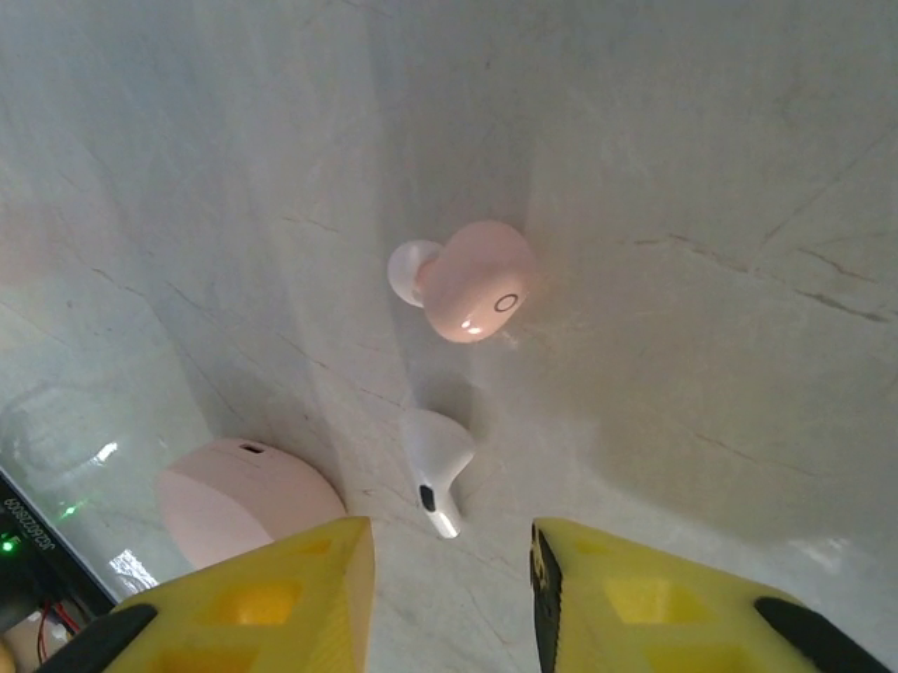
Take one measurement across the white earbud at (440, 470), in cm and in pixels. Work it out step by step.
Actual size ≈ 1.1 cm
Edge pixels: (416, 477), (469, 462)
Apparent size = sqrt((469 - 416)^2 + (477 - 462)^2) = 55 px
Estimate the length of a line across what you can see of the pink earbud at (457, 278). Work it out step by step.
Actual size ≈ 1.9 cm
Edge pixels: (425, 311), (509, 227)
Apparent size = sqrt((509 - 425)^2 + (311 - 227)^2) = 119 px
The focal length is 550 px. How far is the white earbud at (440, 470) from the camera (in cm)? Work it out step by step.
Depth = focal length * actual size / apparent size = 550 * 1.1 / 55 = 11.0 cm
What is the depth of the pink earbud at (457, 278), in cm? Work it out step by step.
Depth = focal length * actual size / apparent size = 550 * 1.9 / 119 = 8.8 cm
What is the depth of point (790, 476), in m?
0.082
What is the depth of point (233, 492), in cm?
13.6
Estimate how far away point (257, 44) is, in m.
0.106
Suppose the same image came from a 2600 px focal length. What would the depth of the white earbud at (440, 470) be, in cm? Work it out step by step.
Depth = focal length * actual size / apparent size = 2600 * 1.1 / 55 = 52.0 cm
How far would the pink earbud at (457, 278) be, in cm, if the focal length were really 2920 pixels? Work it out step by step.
Depth = focal length * actual size / apparent size = 2920 * 1.9 / 119 = 46.6 cm
